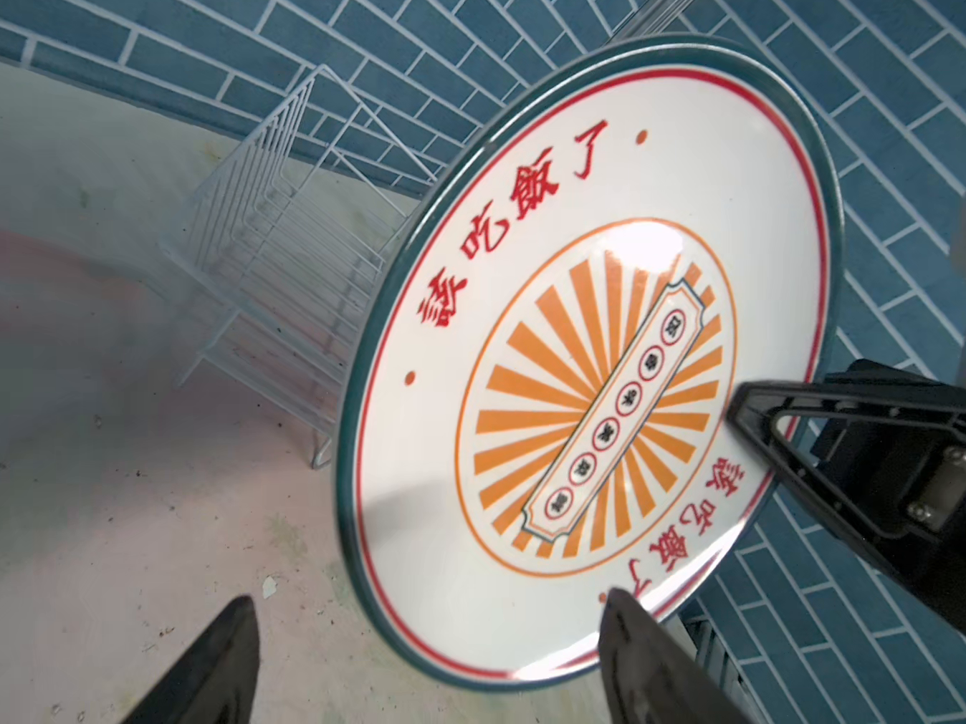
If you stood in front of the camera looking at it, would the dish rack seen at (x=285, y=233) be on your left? no
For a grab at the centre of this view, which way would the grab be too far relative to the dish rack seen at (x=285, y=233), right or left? right
